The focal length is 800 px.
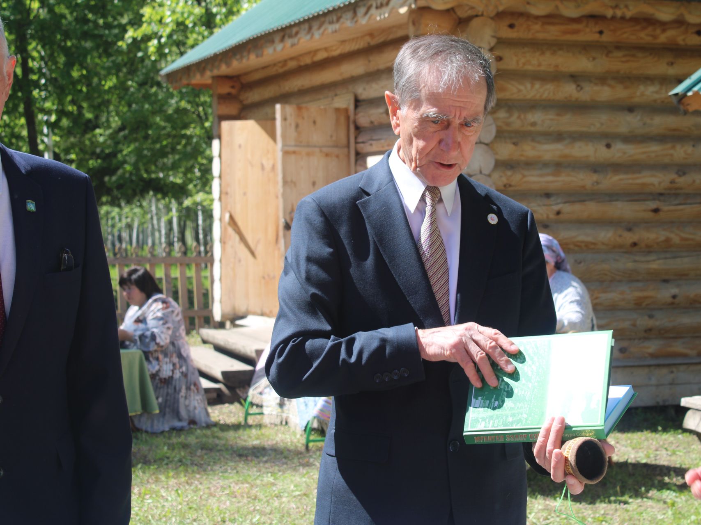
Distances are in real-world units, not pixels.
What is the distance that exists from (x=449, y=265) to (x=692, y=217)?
21.4 feet

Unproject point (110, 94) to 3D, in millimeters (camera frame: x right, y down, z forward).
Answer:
(-5373, -3771, 17873)

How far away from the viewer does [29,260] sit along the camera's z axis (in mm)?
1794

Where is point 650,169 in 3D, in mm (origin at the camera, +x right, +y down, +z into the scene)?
(2865, -888, 7598)

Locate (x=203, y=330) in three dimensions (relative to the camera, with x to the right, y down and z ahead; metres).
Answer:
(-1.97, 0.91, 10.67)

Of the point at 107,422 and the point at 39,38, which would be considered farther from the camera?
the point at 39,38

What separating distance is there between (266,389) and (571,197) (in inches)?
135

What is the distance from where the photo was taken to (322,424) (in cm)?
700

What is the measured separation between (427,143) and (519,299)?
0.46m

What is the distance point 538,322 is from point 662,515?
11.9ft

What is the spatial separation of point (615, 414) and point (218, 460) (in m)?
5.16

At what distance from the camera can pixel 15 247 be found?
180cm

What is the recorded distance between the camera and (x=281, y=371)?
1.84m

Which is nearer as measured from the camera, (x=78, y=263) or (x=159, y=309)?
(x=78, y=263)

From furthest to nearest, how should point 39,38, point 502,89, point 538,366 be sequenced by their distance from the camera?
point 39,38 > point 502,89 > point 538,366

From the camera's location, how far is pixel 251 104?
10.3 metres

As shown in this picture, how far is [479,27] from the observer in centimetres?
683

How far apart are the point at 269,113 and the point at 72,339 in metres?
8.22

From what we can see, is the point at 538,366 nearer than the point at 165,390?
Yes

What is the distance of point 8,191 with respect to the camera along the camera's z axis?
186 cm

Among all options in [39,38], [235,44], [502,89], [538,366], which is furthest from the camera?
[39,38]

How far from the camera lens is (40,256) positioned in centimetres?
182

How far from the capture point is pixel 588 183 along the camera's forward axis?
7.43 meters
